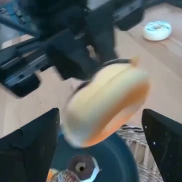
Input: how far to the brown mini located at x=80, y=165 from gripper tips in each direction
[cm] Round it. Digits only. Positive means right and down and forward.
Output: [-2, 14, 10]
Input: Please tell me the depth of the plate located at x=121, y=165 as seen from the camera. [cm] Round it. Digits only.
Output: 25
Input: The plate located at x=121, y=165: left or right of the hand?
Output: right
